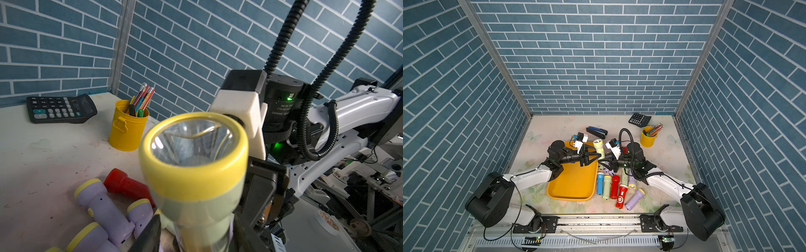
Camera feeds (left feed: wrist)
Guess how far point 253,83 is from the lens. A rough figure will do.
The depth is 106 millimeters.
Is point 172,14 or is point 52,27 the farther one from the camera?
point 172,14
Which has the lower depth value, point 116,97 or point 240,86?
The nearer one is point 240,86.
Give me the range from the camera to point 111,162. A rough figure will do.
The camera is 378 millimeters from point 111,162.
I'd like the distance from the camera to point 140,132. A rough figure will do.
429 millimeters.
